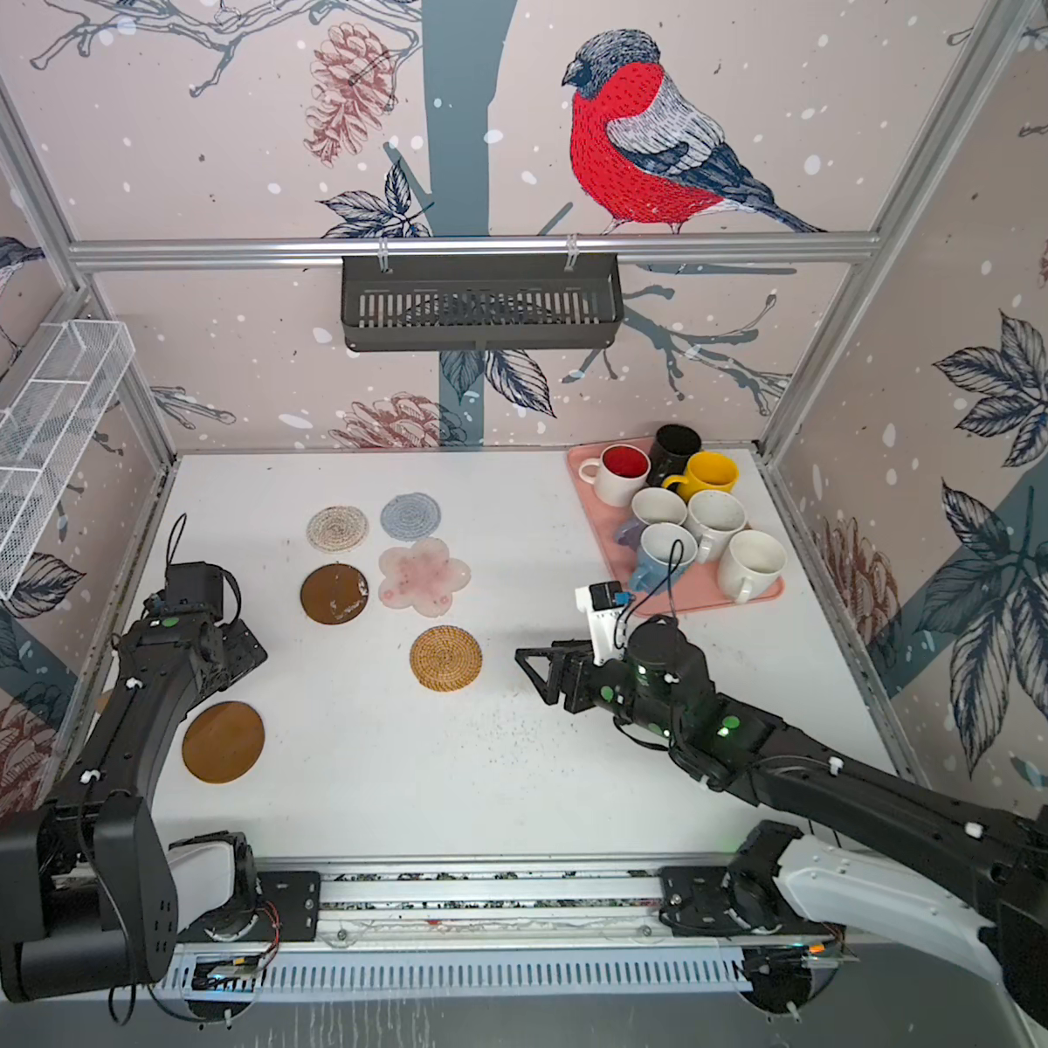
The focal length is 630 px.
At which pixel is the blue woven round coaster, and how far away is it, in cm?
(400, 516), 112.4 cm
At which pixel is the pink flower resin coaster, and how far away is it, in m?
(422, 574), 1.056 m
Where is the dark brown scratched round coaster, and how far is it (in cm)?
(331, 593), 102.2 cm
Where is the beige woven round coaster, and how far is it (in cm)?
(338, 528), 111.1 cm
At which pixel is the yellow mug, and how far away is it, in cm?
(707, 472), 108.5 cm
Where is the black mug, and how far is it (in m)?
(673, 445), 1.117 m
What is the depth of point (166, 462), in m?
1.257
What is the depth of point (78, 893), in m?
0.440
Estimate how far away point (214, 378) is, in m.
1.140
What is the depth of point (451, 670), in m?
0.940
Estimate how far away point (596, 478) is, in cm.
113.6
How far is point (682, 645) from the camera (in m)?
0.617
